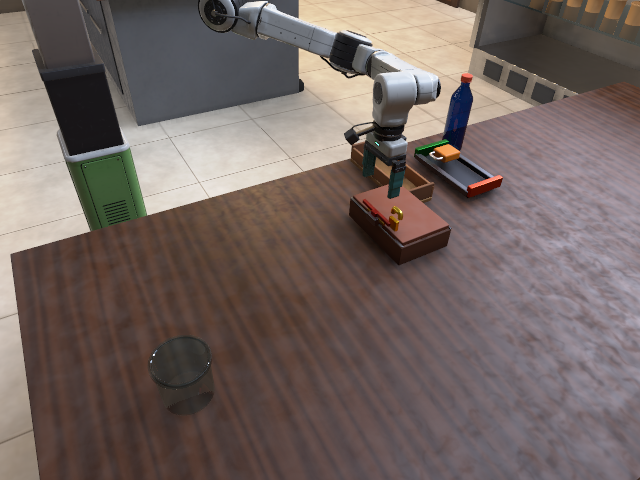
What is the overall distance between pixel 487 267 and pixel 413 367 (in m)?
0.356

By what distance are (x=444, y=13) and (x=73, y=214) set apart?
476.3 cm

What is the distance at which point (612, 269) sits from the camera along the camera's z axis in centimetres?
115.7

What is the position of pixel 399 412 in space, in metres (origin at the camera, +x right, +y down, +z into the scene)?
(0.140, 0.304, 0.860)

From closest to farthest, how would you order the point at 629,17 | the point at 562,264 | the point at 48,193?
the point at 562,264, the point at 48,193, the point at 629,17

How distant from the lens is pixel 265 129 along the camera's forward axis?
3374mm

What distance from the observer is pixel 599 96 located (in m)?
1.918

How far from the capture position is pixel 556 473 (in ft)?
2.575

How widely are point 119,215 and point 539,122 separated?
1443 mm

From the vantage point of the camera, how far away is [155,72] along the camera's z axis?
126.29 inches

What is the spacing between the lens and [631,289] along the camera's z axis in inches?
43.59

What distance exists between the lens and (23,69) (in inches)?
159.82

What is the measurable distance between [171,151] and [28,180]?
0.826 m

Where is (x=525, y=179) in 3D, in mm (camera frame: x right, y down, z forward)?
(609, -179, 1446)

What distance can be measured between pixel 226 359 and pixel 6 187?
8.179ft

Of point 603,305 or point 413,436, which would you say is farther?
point 603,305

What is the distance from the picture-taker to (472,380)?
2.997 ft

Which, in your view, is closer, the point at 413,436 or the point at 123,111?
the point at 413,436

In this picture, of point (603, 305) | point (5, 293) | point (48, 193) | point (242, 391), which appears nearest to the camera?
point (242, 391)

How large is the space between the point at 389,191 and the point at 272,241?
0.311 m

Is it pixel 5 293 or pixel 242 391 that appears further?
pixel 5 293

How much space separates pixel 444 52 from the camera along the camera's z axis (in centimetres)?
462.9

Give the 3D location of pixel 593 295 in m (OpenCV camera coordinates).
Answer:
(0.611, 0.124, 1.090)
